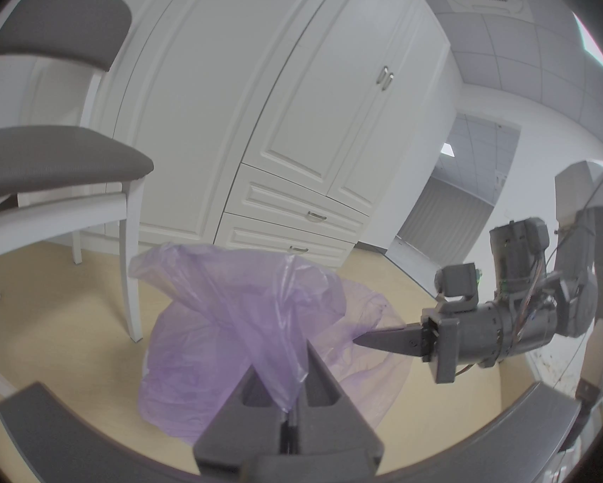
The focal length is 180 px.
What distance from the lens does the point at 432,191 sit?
215.81 inches

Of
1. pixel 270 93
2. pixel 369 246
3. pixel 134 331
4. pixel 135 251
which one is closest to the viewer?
pixel 135 251

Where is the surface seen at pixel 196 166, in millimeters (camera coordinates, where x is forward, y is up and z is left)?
(483, 233, 320)

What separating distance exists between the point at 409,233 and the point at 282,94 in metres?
6.670

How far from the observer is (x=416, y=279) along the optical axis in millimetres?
2287

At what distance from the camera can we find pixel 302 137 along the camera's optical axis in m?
0.601

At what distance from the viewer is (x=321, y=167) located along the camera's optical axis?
70.8 centimetres

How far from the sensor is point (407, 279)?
205.1 cm

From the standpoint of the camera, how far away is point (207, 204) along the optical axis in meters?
0.565

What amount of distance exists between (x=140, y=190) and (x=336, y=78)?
0.708 meters

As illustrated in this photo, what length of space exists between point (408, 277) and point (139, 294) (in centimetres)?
258.6

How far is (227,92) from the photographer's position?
40.9 centimetres

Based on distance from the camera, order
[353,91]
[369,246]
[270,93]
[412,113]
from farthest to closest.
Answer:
[369,246], [412,113], [353,91], [270,93]

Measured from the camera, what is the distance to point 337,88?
0.546 meters

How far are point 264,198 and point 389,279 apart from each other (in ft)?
5.195

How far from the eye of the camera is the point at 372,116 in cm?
68.0

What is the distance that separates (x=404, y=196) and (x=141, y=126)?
8.251 ft

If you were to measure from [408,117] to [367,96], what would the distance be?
0.332m

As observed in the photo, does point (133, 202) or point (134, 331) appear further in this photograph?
point (134, 331)

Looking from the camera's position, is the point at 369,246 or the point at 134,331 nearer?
the point at 134,331

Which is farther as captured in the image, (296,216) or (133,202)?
(296,216)

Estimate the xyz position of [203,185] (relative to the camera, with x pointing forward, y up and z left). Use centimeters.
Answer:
(52.6, 18.3, 31.2)

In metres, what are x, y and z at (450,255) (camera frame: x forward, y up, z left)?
(4.628, -0.421, -4.469)
